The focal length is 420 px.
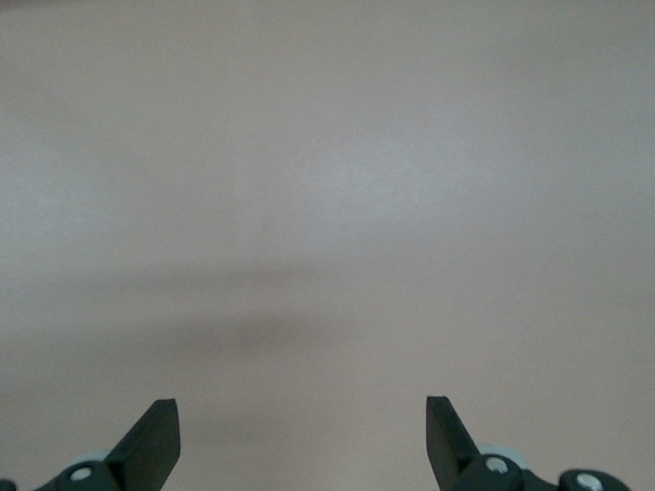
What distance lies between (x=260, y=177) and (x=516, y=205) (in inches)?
14.99

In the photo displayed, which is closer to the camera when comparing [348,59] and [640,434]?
[348,59]

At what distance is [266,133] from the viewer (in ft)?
2.012

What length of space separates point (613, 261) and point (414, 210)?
31.2 cm

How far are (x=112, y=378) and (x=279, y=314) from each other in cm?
27.7

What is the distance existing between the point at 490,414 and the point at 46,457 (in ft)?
2.290

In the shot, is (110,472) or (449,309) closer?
(110,472)

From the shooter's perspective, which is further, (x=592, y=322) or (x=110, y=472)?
(x=592, y=322)

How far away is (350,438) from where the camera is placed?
646mm

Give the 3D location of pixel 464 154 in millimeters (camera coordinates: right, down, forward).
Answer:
(201, -133, 614)

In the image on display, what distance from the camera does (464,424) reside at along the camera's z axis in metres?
0.643

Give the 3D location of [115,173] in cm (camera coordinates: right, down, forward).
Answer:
(-31.2, -10.5, 61.9)

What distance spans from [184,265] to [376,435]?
0.394 meters

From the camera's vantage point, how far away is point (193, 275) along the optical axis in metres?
0.629

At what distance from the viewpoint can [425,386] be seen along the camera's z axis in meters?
0.640

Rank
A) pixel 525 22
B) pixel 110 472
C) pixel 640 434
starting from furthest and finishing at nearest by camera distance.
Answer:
pixel 640 434
pixel 525 22
pixel 110 472

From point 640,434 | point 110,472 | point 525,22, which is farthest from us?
point 640,434

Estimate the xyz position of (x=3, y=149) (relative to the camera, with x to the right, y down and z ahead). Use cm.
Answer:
(-47.6, -14.2, 61.6)

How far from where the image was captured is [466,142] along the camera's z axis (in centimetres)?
61.3

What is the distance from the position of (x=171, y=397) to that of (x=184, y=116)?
0.424m

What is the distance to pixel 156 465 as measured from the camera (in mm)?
130

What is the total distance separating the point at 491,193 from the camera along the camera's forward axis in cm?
61.9

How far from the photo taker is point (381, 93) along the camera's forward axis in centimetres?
60.9
